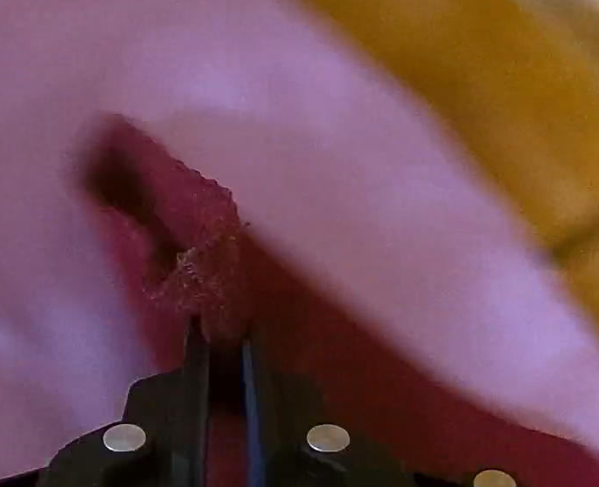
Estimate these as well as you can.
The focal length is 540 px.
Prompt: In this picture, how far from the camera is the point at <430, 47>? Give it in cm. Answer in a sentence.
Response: It's roughly 39.4 cm from the lens.

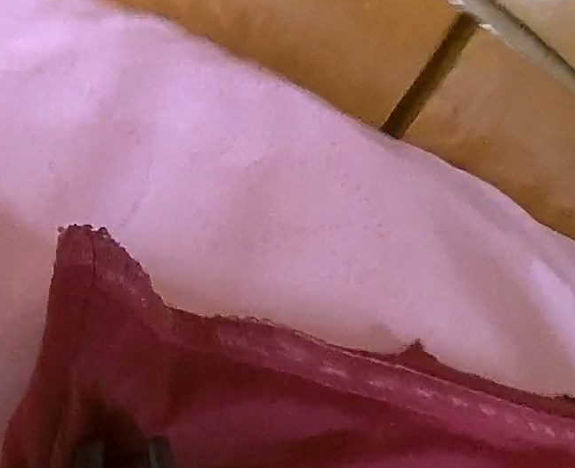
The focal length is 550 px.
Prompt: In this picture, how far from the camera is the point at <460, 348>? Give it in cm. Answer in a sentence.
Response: It's roughly 26.0 cm from the lens.

